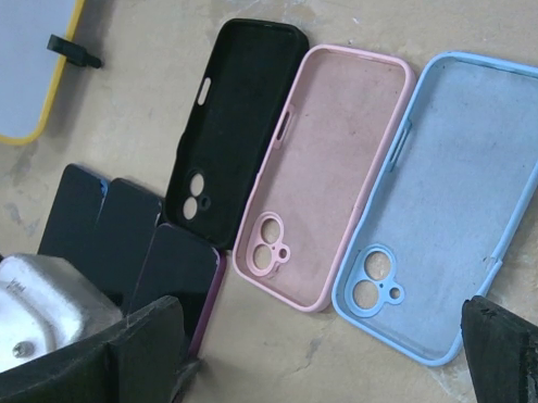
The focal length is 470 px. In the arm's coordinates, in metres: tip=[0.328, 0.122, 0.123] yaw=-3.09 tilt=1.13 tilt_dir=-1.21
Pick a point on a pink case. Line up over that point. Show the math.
Pink case: at (354, 84)
Going straight down, the gripper lands at: (438, 312)
Error right in the picture ≈ -0.044 m
Error up in the picture ≈ 0.132 m
Picture right, in the arm's axes = (cos(yaw), sin(yaw)) = (cos(-3.09), sin(-3.09)) = (-0.999, -0.052)
Picture up, in the arm's axes = (-sin(yaw), cos(yaw)) = (0.052, -0.999)
Move = error right * picture right + error up * picture up = -0.044 * (-0.999, -0.052) + 0.132 * (0.052, -0.999) = (0.051, -0.130) m
Goal = tip + move = (0.328, 0.122) + (0.051, -0.130) = (0.379, -0.008) m
Distance to move = sqrt(0.051^2 + (-0.130)^2) = 0.140 m
Lined up before the move (within 0.02 m)? 0.140 >= 0.02, so no
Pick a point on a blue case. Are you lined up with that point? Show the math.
Blue case: at (489, 108)
Going straight down, the gripper lands at: (438, 312)
Error right in the picture ≈ 0.031 m
Error up in the picture ≈ 0.101 m
Picture right, in the arm's axes = (cos(yaw), sin(yaw)) = (cos(-3.09), sin(-3.09)) = (-0.999, -0.052)
Picture up, in the arm's axes = (-sin(yaw), cos(yaw)) = (0.052, -0.999)
Move = error right * picture right + error up * picture up = 0.031 * (-0.999, -0.052) + 0.101 * (0.052, -0.999) = (-0.026, -0.103) m
Goal = tip + move = (0.328, 0.122) + (-0.026, -0.103) = (0.302, 0.019) m
Distance to move = sqrt((-0.026)^2 + (-0.103)^2) = 0.106 m
Lined up (within 0.02 m)? 0.106 >= 0.02, so no
